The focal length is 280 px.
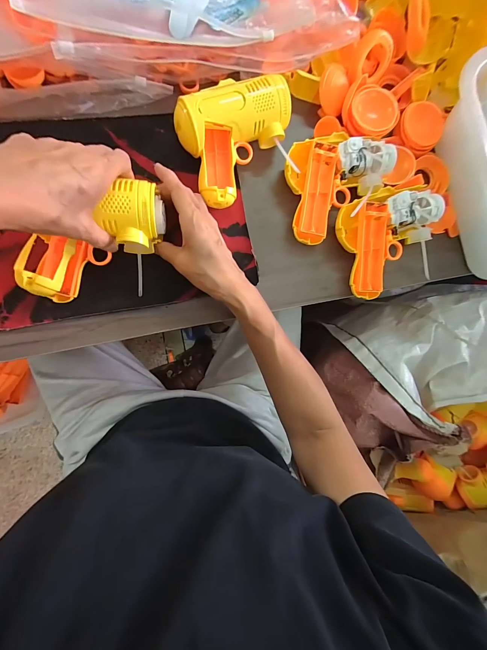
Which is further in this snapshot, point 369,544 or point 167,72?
point 167,72

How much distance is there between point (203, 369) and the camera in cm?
54.3

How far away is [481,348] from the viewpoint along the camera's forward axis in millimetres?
442

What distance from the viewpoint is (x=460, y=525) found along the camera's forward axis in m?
0.431

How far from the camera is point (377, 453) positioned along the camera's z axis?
46.1 cm

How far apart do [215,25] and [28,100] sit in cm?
22.5

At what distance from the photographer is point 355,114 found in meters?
0.356

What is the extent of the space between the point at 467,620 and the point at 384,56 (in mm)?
548

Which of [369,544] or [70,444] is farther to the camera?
[70,444]

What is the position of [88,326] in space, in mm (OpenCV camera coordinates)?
(-180, 2, 331)

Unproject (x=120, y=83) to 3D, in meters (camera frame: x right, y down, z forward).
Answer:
(-0.142, -0.279, 0.328)

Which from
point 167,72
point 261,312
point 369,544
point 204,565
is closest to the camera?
point 204,565

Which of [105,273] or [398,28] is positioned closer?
[105,273]

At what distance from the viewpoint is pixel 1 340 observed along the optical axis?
1.030 feet

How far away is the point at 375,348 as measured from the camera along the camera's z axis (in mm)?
443

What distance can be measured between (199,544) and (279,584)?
0.053 meters

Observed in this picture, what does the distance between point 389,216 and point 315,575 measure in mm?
366

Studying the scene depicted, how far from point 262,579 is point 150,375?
1.271 feet

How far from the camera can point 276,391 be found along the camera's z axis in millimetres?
346

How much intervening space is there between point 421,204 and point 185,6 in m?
0.344

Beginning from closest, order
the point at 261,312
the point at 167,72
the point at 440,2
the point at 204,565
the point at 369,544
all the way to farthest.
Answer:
the point at 204,565 → the point at 369,544 → the point at 261,312 → the point at 167,72 → the point at 440,2

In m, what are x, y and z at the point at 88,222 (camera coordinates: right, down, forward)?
(-0.136, -0.090, 0.249)

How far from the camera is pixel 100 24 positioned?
0.891ft
